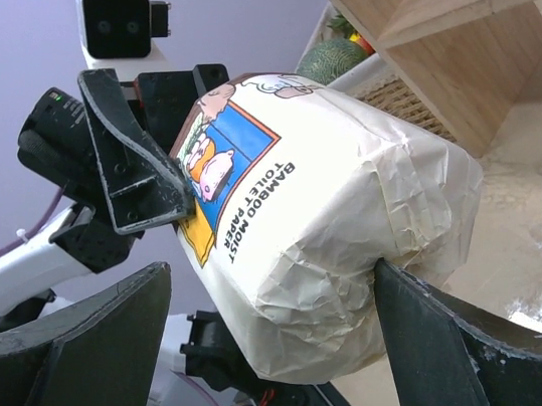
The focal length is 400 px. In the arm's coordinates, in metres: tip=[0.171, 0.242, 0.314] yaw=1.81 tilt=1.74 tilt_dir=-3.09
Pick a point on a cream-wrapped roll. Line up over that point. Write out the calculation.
Cream-wrapped roll: at (317, 186)
Going straight down, the gripper lands at: (270, 269)
Offset right in the image: about 0.037 m
Offset up in the image: about 0.000 m
Image right, in the arm's axes = (cos(yaw), sin(yaw)) = (cos(1.81), sin(1.81)) = (-0.237, 0.972)
Image up, in the arm's axes = (-sin(yaw), cos(yaw)) = (-0.972, -0.237)
Move = offset right * image right + offset up * image up = 0.037 * (-0.237, 0.972) + 0.000 * (-0.972, -0.237) = (-0.009, 0.036) m
Target = tip + move = (0.171, 0.242) + (-0.009, 0.036) = (0.162, 0.278) m
Length of the move = sqrt((-0.009)^2 + 0.036^2) = 0.037 m
Lined up to begin with (within 0.02 m)? 0.037 >= 0.02, so no
